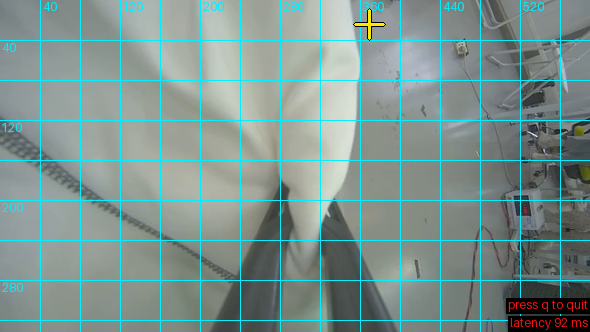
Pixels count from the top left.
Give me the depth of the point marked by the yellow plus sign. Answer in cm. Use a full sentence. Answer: The point marked by the yellow plus sign lies at roughly 92.1 centimeters from the camera.
